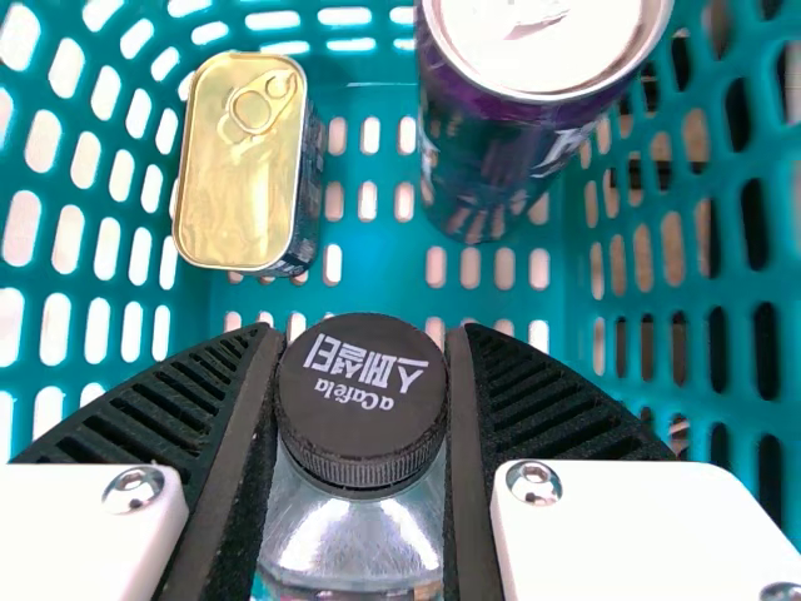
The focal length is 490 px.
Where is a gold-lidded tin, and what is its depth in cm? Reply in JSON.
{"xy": [254, 132], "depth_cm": 22.4}
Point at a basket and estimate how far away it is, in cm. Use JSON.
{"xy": [652, 272], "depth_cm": 17.8}
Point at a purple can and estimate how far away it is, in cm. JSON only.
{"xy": [521, 75], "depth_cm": 11.0}
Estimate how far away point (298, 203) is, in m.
0.222
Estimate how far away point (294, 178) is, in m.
0.218
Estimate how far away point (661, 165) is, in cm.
17.6
